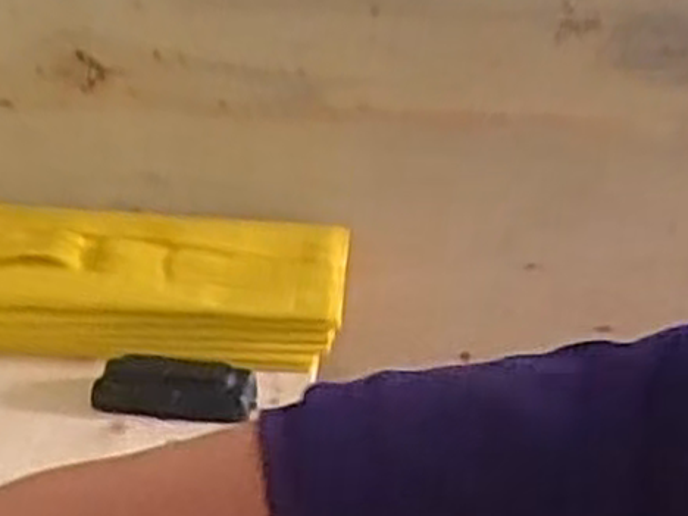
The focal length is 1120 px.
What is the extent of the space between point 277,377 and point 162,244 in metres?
0.161

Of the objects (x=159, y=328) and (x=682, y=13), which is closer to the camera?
(x=159, y=328)

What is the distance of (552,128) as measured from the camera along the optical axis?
36.94 inches

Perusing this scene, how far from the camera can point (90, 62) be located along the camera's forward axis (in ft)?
3.053

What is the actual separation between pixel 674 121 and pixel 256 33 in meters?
0.346

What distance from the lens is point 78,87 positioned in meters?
0.927

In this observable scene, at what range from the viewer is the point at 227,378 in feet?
2.516

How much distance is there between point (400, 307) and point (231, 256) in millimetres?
174

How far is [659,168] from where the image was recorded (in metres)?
0.945

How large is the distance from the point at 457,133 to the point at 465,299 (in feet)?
0.464

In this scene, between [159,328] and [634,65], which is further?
[634,65]

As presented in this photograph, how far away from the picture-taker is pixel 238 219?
0.937 m

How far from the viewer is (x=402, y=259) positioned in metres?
0.963

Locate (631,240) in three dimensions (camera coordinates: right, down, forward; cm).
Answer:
(23.7, -1.4, 95.8)

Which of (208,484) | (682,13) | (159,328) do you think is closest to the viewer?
(208,484)

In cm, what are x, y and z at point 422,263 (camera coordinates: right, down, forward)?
(6.6, 0.5, 96.2)

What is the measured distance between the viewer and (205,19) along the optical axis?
3.030 ft

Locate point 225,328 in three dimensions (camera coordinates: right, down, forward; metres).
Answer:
(-0.087, 0.052, 0.819)

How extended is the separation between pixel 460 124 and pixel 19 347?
398 mm

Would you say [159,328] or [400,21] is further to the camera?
[400,21]

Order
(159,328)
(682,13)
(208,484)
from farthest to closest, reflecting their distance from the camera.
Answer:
(682,13) > (159,328) > (208,484)

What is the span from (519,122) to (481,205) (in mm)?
74

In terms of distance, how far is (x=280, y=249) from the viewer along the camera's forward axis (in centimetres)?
89.4
